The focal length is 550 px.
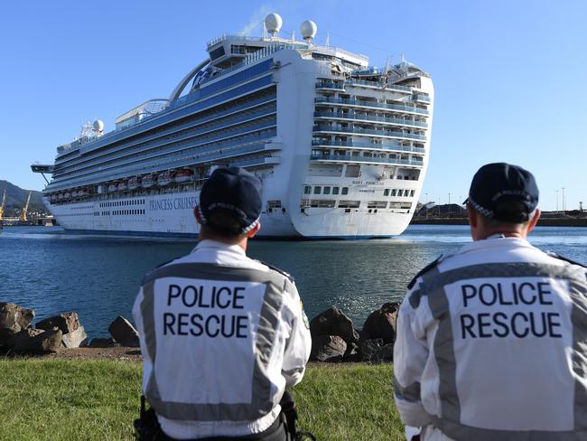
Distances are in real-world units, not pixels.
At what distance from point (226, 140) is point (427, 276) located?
50119 millimetres

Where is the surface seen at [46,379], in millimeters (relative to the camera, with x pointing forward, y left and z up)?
(6457, 2893, -1857)

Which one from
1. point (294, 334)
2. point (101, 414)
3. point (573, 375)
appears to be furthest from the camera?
point (101, 414)

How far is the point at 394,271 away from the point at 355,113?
21.4 metres

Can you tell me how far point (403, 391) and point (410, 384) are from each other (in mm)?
54

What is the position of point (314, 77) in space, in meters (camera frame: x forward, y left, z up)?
(42.94, -1.65, 11.15)

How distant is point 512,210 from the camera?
228 cm

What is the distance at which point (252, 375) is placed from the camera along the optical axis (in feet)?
7.62

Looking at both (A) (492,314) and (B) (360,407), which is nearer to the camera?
(A) (492,314)

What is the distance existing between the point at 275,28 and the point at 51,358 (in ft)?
174

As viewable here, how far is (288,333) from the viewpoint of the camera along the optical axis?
97.4 inches

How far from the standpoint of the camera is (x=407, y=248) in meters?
39.8

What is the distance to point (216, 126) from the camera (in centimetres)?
5275

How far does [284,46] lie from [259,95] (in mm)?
4877

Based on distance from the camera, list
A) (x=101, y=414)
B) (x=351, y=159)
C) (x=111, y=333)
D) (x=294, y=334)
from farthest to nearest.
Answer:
(x=351, y=159) → (x=111, y=333) → (x=101, y=414) → (x=294, y=334)

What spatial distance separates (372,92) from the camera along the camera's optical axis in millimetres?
45062

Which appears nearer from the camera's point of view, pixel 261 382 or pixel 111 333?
pixel 261 382

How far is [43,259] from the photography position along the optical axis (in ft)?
116

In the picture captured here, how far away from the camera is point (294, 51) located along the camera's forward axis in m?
44.2

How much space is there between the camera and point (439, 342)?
7.05 ft

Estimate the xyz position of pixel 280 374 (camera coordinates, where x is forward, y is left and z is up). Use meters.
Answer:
(2.48, 0.06, -0.69)

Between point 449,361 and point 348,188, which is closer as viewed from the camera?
point 449,361

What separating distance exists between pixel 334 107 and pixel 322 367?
37.7m
